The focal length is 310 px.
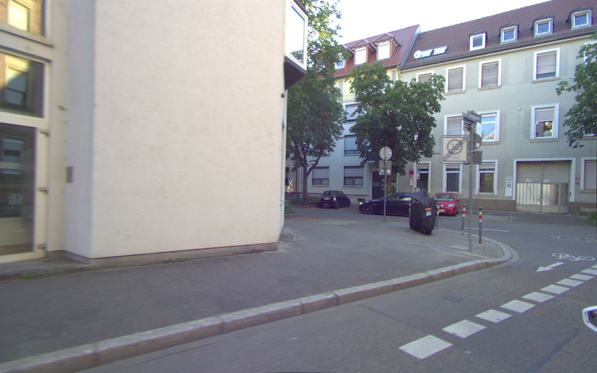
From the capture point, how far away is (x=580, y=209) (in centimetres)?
2084

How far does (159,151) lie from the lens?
5.39 m

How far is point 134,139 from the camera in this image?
5166 millimetres

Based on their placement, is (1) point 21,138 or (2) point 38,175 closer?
(2) point 38,175

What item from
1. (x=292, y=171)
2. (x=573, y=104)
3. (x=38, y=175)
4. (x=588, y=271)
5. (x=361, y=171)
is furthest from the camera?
(x=292, y=171)

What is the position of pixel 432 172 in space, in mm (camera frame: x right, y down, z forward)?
(11265, -1383, 26111)

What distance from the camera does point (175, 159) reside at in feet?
18.3

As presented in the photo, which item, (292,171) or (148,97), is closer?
(148,97)

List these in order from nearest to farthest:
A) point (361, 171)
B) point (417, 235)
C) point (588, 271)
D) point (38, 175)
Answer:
1. point (38, 175)
2. point (588, 271)
3. point (417, 235)
4. point (361, 171)

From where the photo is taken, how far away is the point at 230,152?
6.12 m

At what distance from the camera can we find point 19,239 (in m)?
6.03

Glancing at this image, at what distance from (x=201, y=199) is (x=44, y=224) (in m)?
2.60

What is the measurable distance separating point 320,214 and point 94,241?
42.1ft

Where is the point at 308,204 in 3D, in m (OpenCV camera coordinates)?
(0.68, 1.30, 25.53)

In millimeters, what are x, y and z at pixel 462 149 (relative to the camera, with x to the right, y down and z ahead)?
(3975, -915, 7527)

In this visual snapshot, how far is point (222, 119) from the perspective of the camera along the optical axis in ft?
19.7

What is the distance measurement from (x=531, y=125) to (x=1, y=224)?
2860 centimetres

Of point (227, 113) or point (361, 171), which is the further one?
point (361, 171)

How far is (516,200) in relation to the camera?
918 inches

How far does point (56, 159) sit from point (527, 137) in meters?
27.2

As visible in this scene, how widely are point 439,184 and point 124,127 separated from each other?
25.4 meters

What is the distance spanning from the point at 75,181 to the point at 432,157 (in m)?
26.0

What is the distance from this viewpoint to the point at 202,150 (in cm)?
581
